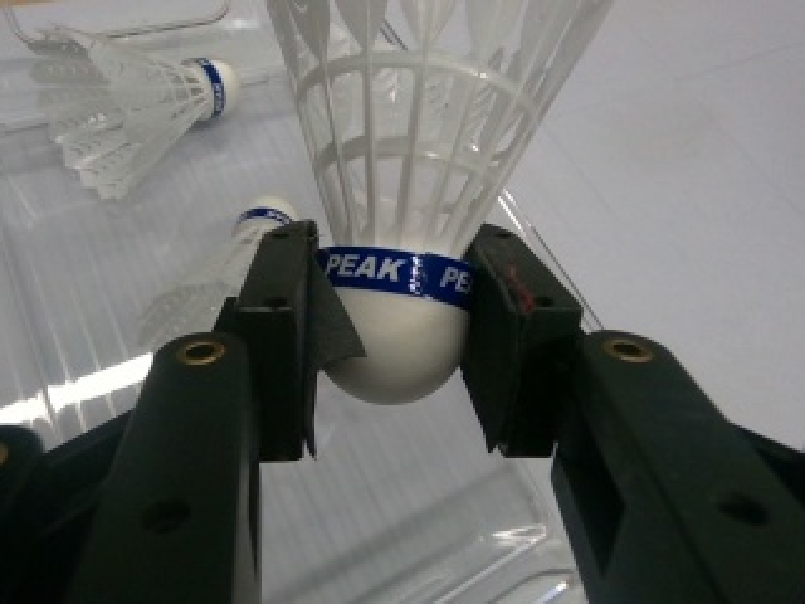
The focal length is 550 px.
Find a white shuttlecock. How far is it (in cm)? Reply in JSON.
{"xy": [122, 101], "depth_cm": 19.5}
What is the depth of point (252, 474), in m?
0.07
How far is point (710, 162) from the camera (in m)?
0.32
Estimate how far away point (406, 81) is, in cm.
8.7
